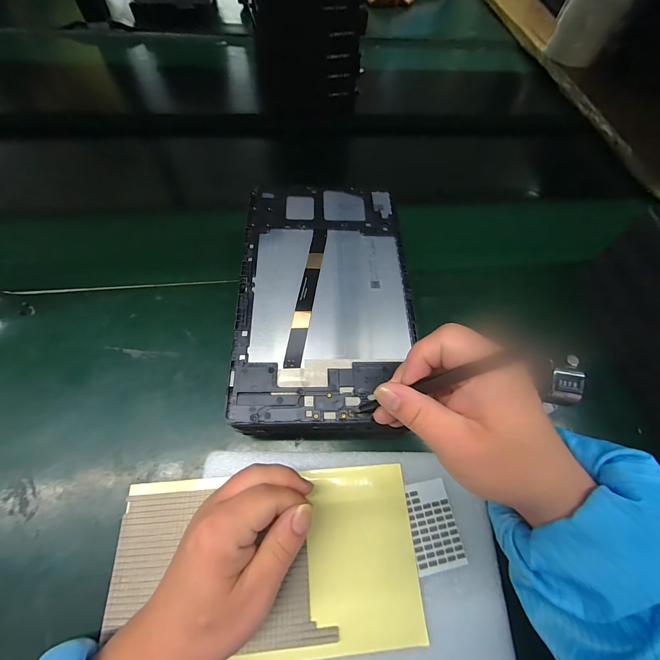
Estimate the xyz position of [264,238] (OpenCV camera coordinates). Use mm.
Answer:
(-62, -88, 293)

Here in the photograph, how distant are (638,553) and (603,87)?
0.82m

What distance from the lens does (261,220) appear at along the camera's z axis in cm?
29.9

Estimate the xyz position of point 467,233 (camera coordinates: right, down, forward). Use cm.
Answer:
(21.5, -15.3, 48.4)

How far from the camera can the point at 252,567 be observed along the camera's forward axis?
0.627ft

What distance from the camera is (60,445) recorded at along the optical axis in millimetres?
278

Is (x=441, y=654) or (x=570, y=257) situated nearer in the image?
(x=441, y=654)

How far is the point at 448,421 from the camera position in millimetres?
177

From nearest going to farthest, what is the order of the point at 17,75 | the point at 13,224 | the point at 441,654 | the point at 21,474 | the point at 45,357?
the point at 441,654, the point at 21,474, the point at 45,357, the point at 17,75, the point at 13,224

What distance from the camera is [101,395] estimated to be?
0.30 meters

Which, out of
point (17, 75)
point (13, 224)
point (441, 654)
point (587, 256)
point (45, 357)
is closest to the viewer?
point (441, 654)

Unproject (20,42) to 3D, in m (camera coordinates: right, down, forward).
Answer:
(-0.748, -0.696, 0.728)

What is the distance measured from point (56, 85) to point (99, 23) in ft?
1.18

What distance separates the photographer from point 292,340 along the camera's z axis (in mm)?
251

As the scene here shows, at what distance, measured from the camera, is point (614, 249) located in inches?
13.37

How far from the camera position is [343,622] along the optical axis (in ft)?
0.76

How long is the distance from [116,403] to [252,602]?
0.21 meters

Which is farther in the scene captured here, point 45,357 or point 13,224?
point 13,224

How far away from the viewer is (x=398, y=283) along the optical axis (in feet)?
0.92

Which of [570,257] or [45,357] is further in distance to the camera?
[570,257]

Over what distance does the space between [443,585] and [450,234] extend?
44.0 centimetres

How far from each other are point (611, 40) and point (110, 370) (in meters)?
0.97

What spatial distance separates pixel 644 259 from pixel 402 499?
337 mm
